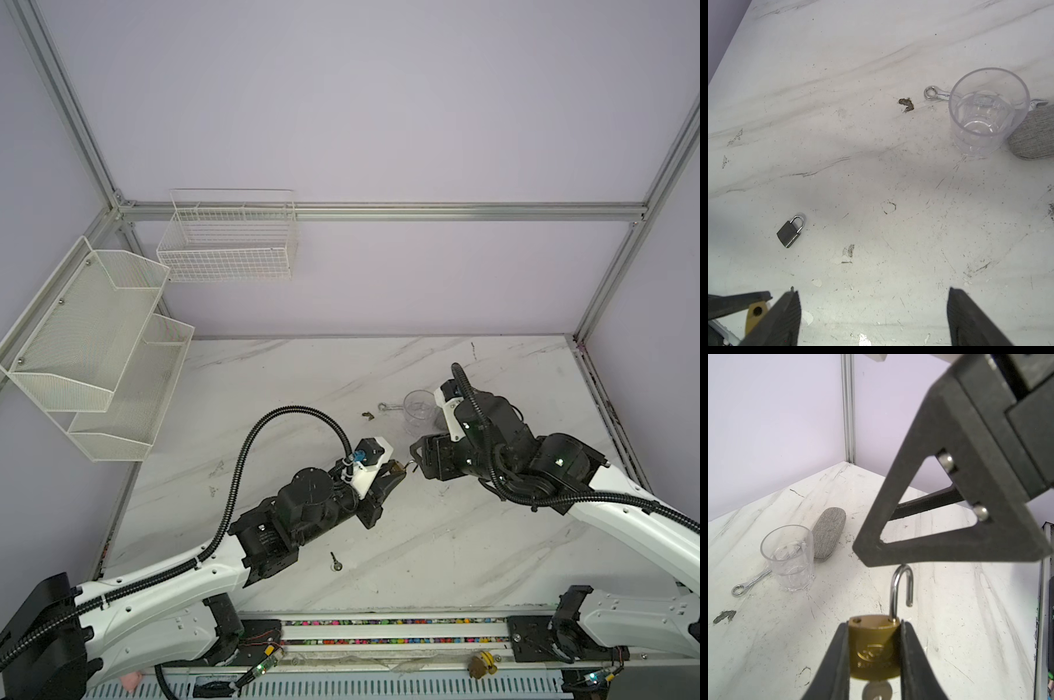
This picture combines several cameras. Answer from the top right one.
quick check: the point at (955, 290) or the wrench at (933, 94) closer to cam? point at (955, 290)
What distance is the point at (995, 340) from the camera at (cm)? 6.7
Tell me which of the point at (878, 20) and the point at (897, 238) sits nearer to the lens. point at (897, 238)
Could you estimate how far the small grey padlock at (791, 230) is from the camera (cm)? 36.4
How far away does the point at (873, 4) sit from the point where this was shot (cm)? 47.7
